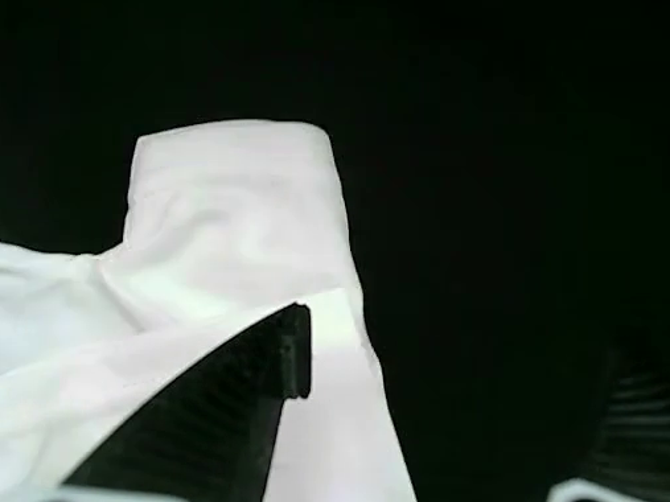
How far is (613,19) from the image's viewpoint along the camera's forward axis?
18.4 cm

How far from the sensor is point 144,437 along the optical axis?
0.091 m

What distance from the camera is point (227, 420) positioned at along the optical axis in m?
0.097

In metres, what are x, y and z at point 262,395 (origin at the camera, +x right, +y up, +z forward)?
(-0.013, -0.025, 0.106)

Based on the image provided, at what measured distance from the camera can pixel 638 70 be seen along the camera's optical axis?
0.186 metres

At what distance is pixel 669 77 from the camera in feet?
0.609

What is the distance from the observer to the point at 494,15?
0.185 m

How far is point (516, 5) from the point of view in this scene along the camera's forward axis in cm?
18.4

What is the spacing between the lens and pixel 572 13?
184 millimetres

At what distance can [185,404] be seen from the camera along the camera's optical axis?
98 mm
